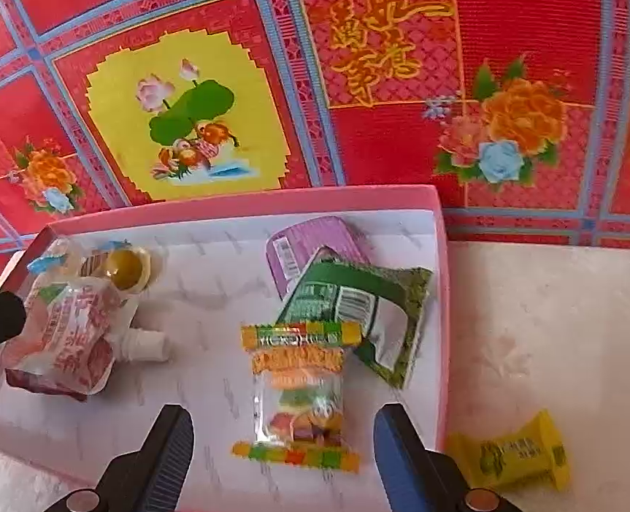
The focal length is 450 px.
Can you tell how much farther the camera is from the surface at <95, 93> than from the surface at <328, 55>? Round it. Tell me briefly. 3 cm, approximately.
Can you tell how much farther the camera is from the surface at <10, 380> than from the surface at <339, 395>? Round it. Tell me briefly. 4 cm, approximately.
Tell me if the surface at <369, 193> is beyond 20 cm from the camera. Return a boolean. true
What's the distance from my viewpoint to the surface at <355, 86>? Round it. Answer in a sentence. It's about 20 cm away.
Does the surface at <198, 81> lie beyond 9 cm of the camera? Return a boolean. true
how far is the surface at <355, 86> from the surface at <10, 380> in real life
Round it. Tell me briefly. Somewhere around 24 cm.
